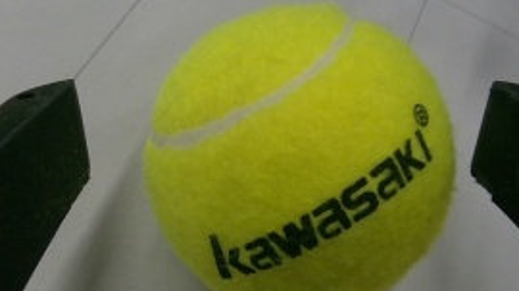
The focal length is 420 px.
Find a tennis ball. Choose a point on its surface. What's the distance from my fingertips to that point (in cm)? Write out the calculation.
Where the fingertips would meet: at (272, 116), depth ~ 10.8 cm
Tennis ball: at (300, 155), depth ~ 6.4 cm
Forward = object depth - fingertip depth = 6.4 - 10.8 = -4.4 cm
Right of the fingertips ~ 0.3 cm
Down from the fingertips ~ 0.8 cm
Straight-line distance = sqrt(forward**2 + right**2 + down**2) = sqrt((-4.4)**2 + 0.3**2 + 0.8**2) = 4.5 cm
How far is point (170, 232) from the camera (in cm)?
7.9
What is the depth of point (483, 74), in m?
0.16
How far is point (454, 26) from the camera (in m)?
0.17
